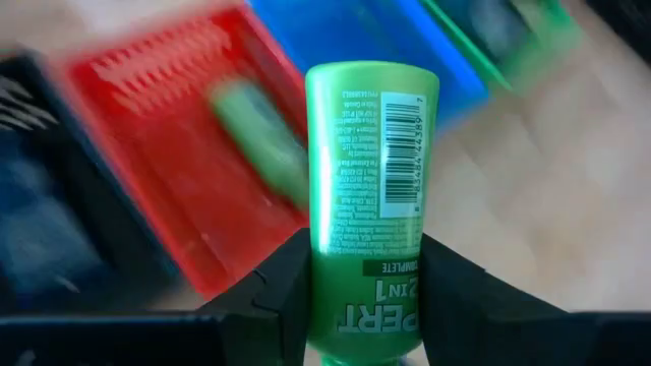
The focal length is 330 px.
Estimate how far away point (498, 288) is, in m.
0.07
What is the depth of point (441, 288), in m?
0.07
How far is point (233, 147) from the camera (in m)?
0.24
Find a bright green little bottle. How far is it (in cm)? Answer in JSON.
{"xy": [371, 173], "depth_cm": 7.9}
